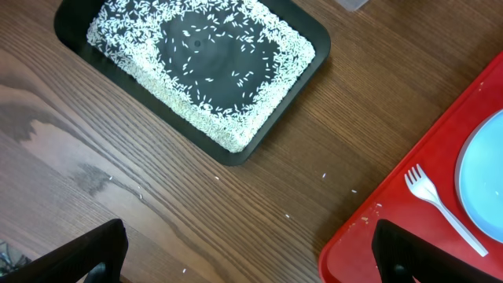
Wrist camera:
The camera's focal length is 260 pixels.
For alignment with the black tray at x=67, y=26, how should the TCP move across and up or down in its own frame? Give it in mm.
Left by 216 mm, up by 64 mm
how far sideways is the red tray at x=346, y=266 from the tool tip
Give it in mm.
Right by 129 mm
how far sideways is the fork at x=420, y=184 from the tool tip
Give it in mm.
Right by 211 mm
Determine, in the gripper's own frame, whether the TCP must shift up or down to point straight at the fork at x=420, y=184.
Down
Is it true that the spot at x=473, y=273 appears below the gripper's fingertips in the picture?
Yes
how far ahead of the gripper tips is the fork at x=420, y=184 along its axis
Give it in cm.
About 19.1 cm
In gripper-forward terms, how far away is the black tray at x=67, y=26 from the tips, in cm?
About 25.4 cm
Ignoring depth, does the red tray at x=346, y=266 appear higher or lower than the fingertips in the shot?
Lower
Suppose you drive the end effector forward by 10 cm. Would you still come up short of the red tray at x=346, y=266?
Yes
